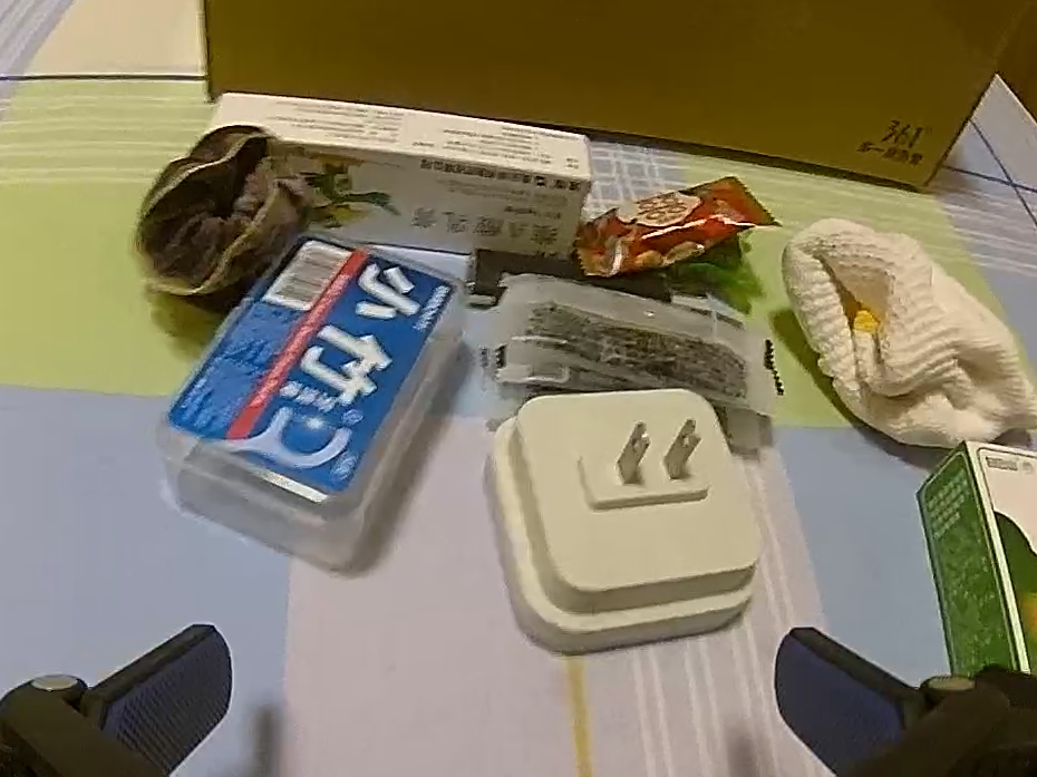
1. If this photo is mirrored horizontally, which side of the blue label @ (300, 381) will the white plug adapter @ (622, 506) be on, left or right? Format: JSON
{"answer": "left"}
2. If the blue label @ (300, 381) and the white plug adapter @ (622, 506) were both pushed leftward across the camera's view, which of the blue label @ (300, 381) or the white plug adapter @ (622, 506) would be in the lead? Format: JSON
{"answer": "the blue label"}
